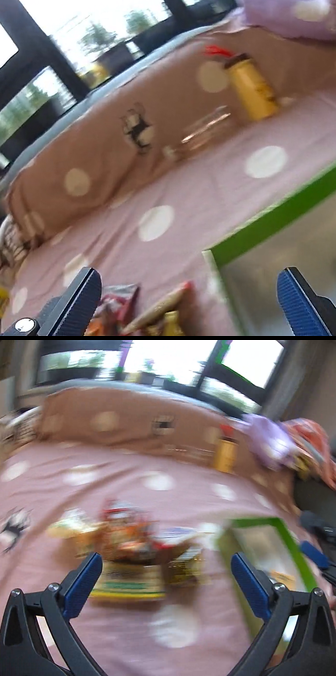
The camera is separated from the point at [171, 233] by 39.5 cm.
From the viewpoint of this photo, the point at [75, 185] is 62.6 cm away.
The camera depth at the green box located at [284, 205] is 23.2 cm.
The point at [148, 200] is at a depth of 49.2 cm.
Of the point at [165, 152] and the point at [210, 15], nearest the camera position is the point at [165, 152].
The point at [39, 301] sits 45.0 cm from the camera.
From where the picture was taken, the point at [153, 294] is about 32.5 cm away.
Going straight from the green box located at [284, 205] to the point at [153, 294] covers 20.6 cm.
